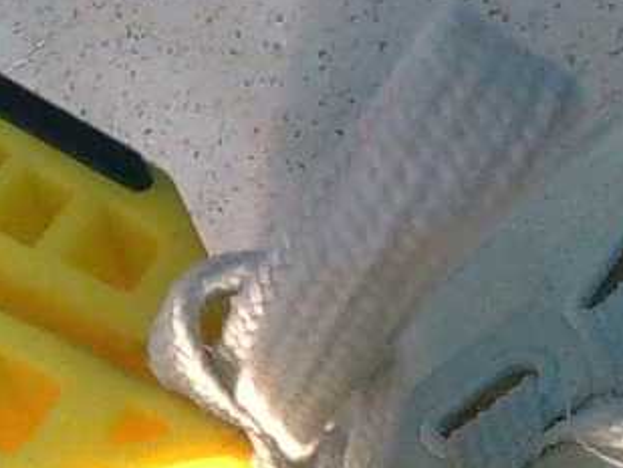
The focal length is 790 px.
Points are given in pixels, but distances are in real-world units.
**From point <23, 263>, how far is point <462, 303>?**
~0.076 metres

**In terms of distance to the camera, which is greater: point <257, 170> or point <23, 263>?**
point <257, 170>

**Estimate the distance from the camera to point <25, 333>.**
~0.093 metres

**Distance, point <85, 430> to point <194, 380>?**
~0.013 metres

**I'm trying to tell which is farther from the camera, point <462, 303> or point <130, 83>.**
point <130, 83>

**Between point <25, 333> and point <257, 170>, how far is it?**
~0.149 metres

